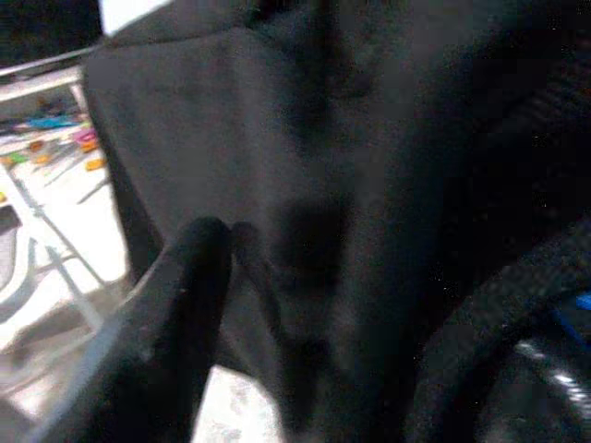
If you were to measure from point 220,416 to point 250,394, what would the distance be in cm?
7.3

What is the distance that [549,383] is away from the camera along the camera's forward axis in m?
0.061

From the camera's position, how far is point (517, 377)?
6.4 centimetres

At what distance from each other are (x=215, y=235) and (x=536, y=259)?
6.1 cm

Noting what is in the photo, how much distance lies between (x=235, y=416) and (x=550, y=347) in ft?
2.710

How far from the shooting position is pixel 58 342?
0.956 meters

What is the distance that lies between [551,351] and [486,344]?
1.0 cm

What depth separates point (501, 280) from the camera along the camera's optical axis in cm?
6.1

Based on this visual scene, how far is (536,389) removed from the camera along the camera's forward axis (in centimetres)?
6.3

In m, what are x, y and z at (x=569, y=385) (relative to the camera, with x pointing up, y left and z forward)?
(-0.026, -0.043, 0.059)

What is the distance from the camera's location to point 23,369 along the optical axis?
2.995ft

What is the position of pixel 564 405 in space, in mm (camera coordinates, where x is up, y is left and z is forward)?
(-30, -43, 61)

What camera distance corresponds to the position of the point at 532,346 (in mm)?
61

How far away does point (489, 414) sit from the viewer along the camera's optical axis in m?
0.071

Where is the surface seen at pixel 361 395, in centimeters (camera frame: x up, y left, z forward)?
(-3.9, -1.4, 8.3)

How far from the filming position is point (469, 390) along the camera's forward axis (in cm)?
6.6

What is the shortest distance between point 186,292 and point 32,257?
752 millimetres
